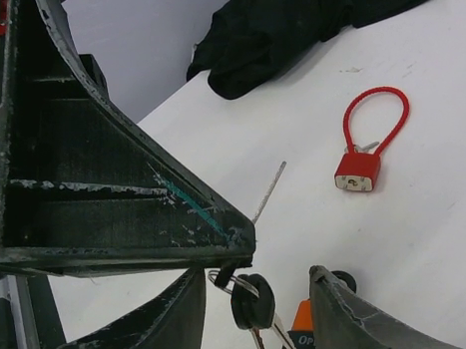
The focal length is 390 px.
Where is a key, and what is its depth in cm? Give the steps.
Position in the image: (254, 311)
Endpoints: (238, 326), (274, 311)
Size in pixels = √((274 - 238)² + (326 - 311)²) = 39 px
Physical size ≈ 1.6 cm
Distance from the camera = focal length × physical size / size in pixels = 390 × 1.6 / 39 = 16.0 cm
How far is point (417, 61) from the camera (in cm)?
41.4
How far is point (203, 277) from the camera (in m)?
0.140
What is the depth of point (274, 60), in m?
0.476
